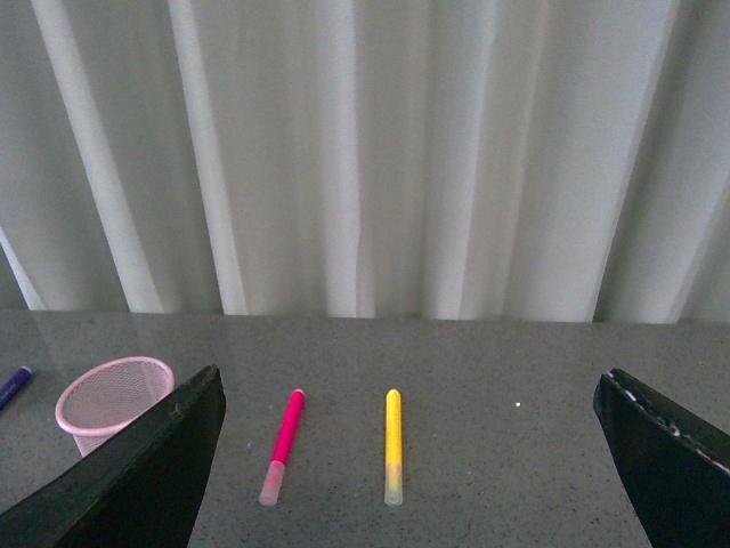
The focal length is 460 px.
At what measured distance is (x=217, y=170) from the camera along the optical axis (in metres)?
0.540

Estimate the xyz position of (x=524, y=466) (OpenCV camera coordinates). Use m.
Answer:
(0.151, 0.177, 0.429)

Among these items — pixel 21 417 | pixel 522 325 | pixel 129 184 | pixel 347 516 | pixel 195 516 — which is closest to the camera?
pixel 195 516

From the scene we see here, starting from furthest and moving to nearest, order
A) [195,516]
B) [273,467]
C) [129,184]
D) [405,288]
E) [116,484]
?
[405,288] → [129,184] → [273,467] → [195,516] → [116,484]

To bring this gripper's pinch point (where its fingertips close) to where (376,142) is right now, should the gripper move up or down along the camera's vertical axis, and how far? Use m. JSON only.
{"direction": "up", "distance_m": 0.189}

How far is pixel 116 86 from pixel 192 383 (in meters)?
0.559

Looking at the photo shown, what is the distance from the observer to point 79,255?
0.668 meters

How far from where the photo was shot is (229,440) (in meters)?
0.459

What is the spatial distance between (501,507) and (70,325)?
0.604 meters

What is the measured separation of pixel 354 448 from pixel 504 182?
367mm

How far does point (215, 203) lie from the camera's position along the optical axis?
56.7 cm

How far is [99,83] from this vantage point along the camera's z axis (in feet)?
1.669

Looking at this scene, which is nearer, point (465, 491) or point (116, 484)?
point (116, 484)

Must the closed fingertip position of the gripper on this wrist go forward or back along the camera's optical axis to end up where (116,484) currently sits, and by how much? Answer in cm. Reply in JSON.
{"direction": "back", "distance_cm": 3.5}

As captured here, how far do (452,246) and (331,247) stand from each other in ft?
0.535

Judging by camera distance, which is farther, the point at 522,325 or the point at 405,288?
the point at 405,288

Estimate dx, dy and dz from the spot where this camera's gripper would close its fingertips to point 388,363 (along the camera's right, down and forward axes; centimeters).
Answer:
(2.1, 8.2, 46.5)

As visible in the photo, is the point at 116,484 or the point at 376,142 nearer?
the point at 116,484

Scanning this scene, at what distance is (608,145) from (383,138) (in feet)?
0.853

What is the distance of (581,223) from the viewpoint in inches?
22.68

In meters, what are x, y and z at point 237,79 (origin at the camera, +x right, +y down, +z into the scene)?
(-0.143, -0.224, 0.506)

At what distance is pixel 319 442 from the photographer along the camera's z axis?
457 millimetres

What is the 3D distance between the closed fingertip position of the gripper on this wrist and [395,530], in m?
0.332

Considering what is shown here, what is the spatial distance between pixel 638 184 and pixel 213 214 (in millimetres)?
542

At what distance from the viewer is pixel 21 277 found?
2.113 feet

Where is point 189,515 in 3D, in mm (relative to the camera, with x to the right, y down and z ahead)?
(-33, 45, 86)

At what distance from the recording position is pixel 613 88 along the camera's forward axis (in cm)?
49.0
